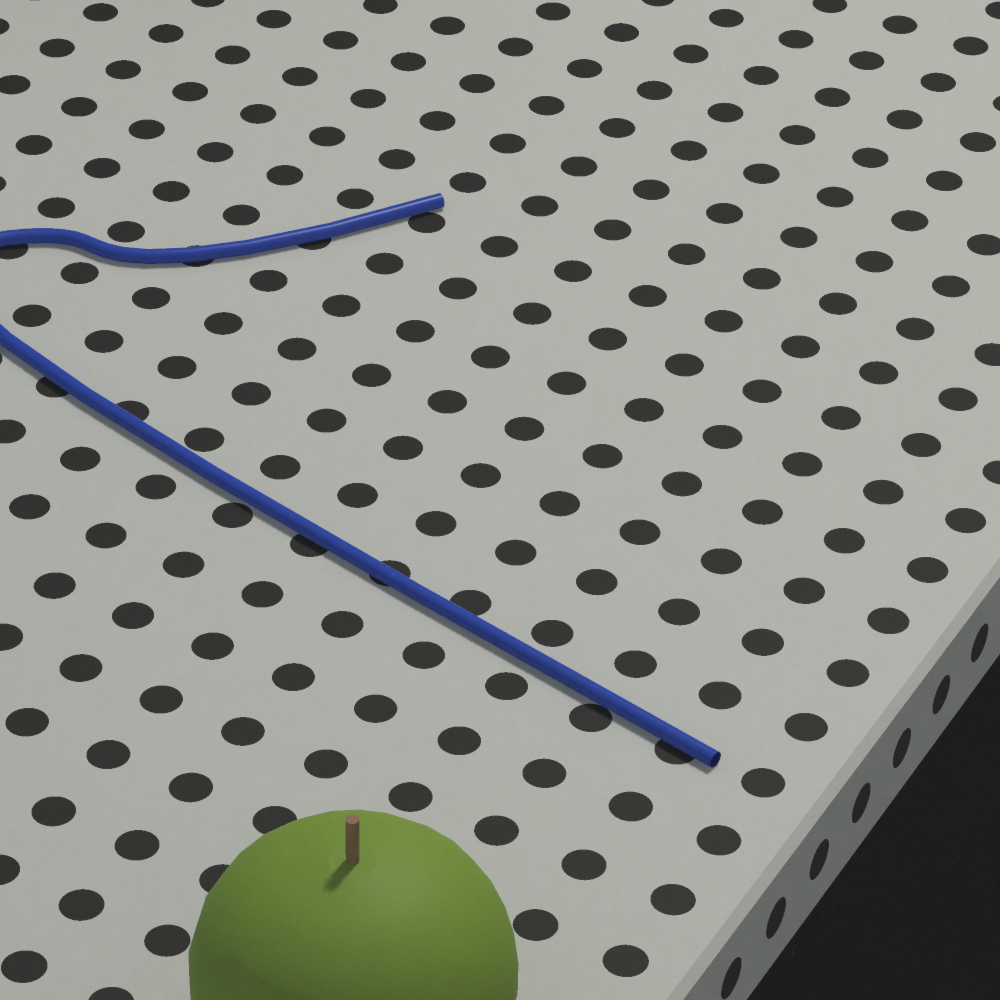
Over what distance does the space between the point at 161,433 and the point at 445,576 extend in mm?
79

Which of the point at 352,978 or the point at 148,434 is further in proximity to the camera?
the point at 148,434

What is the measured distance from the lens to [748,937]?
862mm

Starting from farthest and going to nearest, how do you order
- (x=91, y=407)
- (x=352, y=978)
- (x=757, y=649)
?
(x=91, y=407)
(x=757, y=649)
(x=352, y=978)

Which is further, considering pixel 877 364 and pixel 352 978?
pixel 877 364

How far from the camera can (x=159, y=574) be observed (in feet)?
3.067

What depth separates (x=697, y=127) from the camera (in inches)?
42.42

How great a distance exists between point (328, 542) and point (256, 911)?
0.572ft

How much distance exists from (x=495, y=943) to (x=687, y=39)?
0.384m

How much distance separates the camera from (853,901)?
157.6 centimetres

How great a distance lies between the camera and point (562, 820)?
2.870 feet

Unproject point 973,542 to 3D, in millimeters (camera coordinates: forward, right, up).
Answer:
(948, 104, -9)

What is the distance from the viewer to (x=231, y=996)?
777 mm

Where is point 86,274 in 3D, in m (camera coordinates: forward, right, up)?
(1.023, -0.098, 0.053)

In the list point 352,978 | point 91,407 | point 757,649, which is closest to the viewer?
point 352,978

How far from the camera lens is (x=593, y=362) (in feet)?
3.276

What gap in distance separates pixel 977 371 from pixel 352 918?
284 mm

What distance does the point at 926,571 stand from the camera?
94.0 cm

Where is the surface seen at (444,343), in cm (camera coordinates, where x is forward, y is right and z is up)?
(100.3, -1.3, 3.6)

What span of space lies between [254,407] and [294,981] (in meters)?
0.238

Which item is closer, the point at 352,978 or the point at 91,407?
the point at 352,978

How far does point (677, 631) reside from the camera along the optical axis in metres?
0.922
